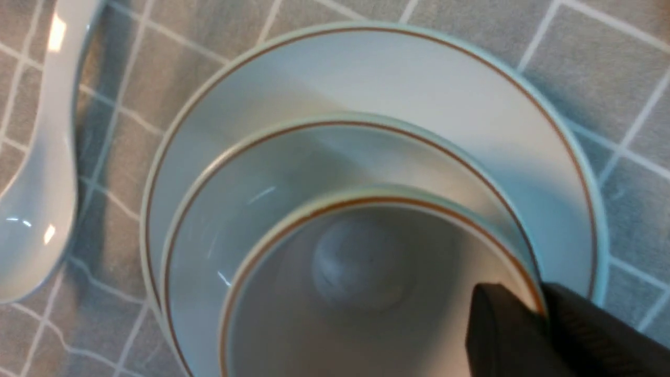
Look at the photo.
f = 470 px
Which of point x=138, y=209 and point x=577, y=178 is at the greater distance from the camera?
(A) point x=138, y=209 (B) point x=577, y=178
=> (A)
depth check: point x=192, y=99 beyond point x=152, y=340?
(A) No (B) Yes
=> (A)
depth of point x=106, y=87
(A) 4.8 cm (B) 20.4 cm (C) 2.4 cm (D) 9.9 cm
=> (B)
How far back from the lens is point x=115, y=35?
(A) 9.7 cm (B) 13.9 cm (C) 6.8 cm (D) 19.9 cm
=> (D)
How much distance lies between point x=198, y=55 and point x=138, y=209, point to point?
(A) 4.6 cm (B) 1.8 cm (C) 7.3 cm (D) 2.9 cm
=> (C)
